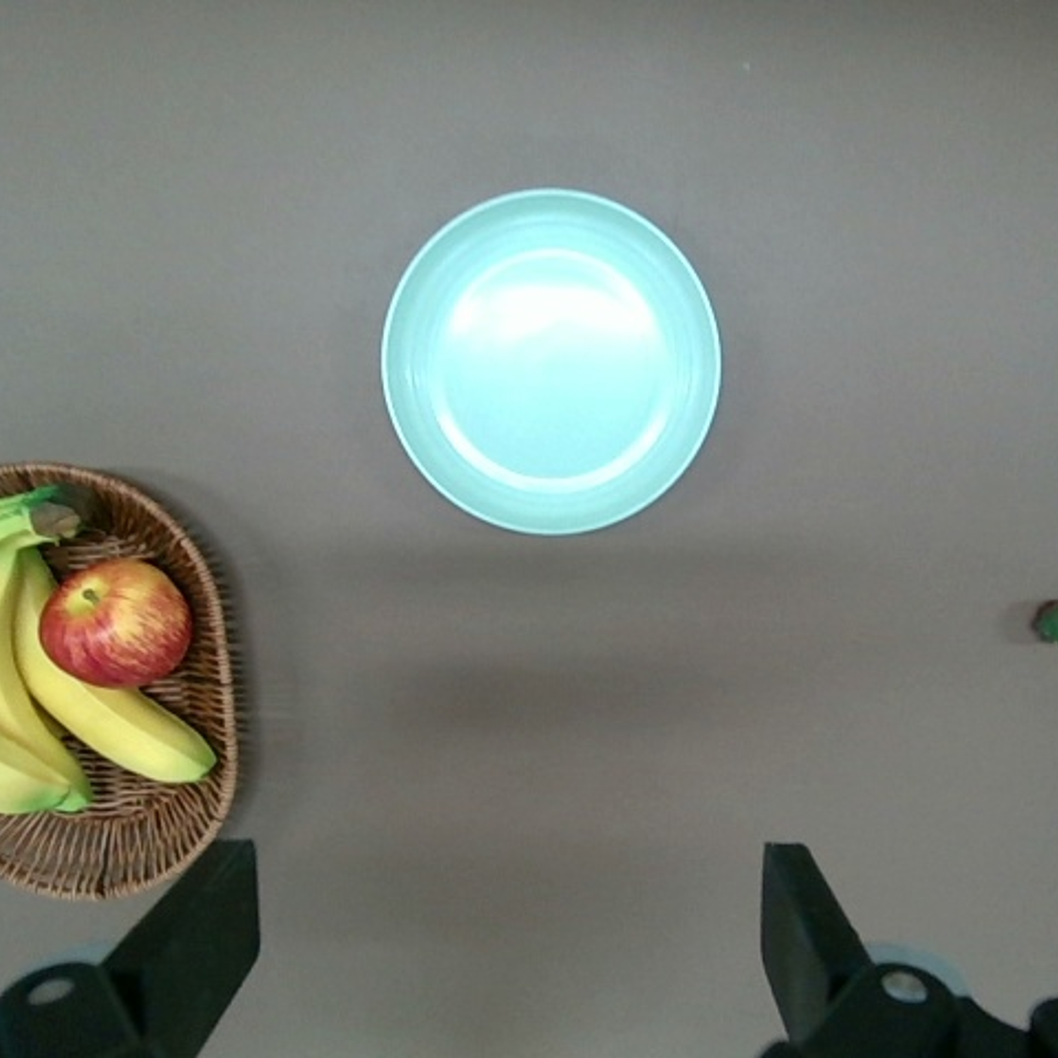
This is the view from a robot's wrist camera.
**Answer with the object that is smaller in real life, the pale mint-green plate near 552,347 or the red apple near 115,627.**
red apple

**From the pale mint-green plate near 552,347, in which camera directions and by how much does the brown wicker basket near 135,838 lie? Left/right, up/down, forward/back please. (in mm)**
left by 275, then down by 313, then forward by 43

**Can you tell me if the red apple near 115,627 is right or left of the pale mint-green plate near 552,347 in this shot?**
left

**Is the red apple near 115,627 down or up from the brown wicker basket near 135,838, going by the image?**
up

